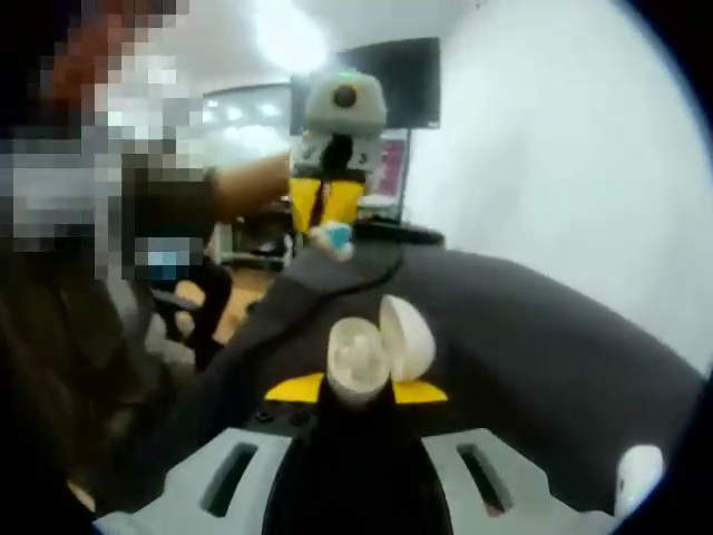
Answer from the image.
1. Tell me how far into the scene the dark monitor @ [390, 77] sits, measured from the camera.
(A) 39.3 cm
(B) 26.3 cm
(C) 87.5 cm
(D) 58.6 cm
D
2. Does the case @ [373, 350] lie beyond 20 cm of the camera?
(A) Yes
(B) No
B
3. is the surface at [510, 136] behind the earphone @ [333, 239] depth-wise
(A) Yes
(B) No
A
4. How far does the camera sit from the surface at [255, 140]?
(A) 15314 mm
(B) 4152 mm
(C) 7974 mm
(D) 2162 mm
D
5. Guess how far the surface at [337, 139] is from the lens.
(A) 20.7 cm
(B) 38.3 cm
A
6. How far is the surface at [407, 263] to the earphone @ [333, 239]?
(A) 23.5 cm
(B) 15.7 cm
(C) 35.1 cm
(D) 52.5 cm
C
